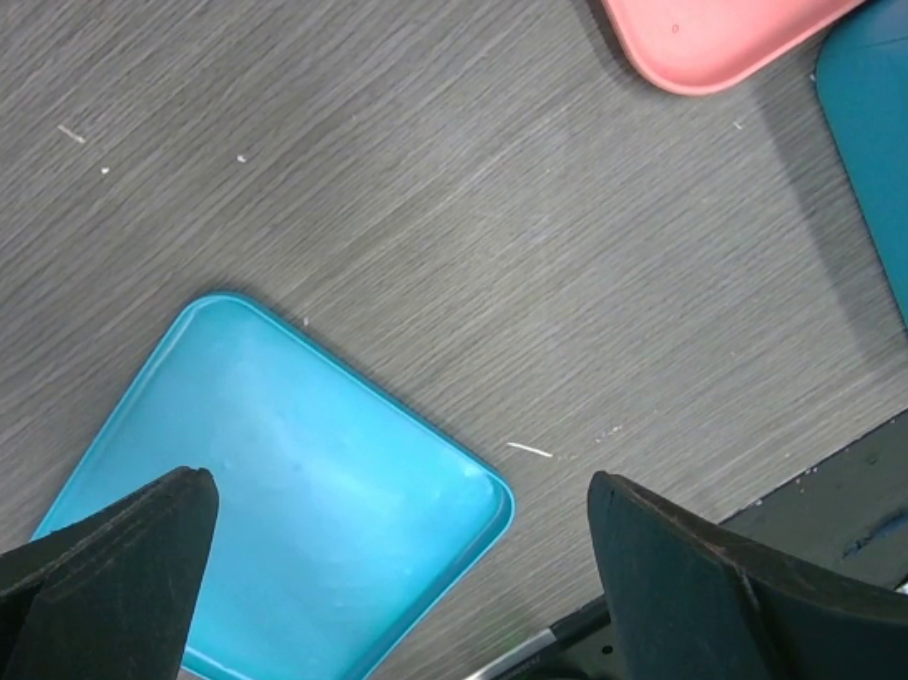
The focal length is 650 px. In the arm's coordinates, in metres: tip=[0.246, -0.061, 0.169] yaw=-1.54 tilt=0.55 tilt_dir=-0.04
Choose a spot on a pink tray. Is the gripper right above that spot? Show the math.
Pink tray: pixel (688, 45)
Where the gripper would land: (388, 330)
Error right in the picture: about 0.122 m
Error up in the picture: about 0.117 m
Picture right, in the arm's axes = (cos(yaw), sin(yaw)) = (cos(-1.54), sin(-1.54)) = (0.031, -1.000)
Picture up, in the arm's axes = (-sin(yaw), cos(yaw)) = (1.000, 0.031)
Move = error right * picture right + error up * picture up = 0.122 * (0.031, -1.000) + 0.117 * (1.000, 0.031) = (0.121, -0.118) m
Goal = tip + move = (0.246, -0.061) + (0.121, -0.118) = (0.367, -0.179) m
Length of the move = sqrt(0.121^2 + (-0.118)^2) = 0.169 m
Lined up (within 0.02 m)? 0.169 >= 0.02, so no
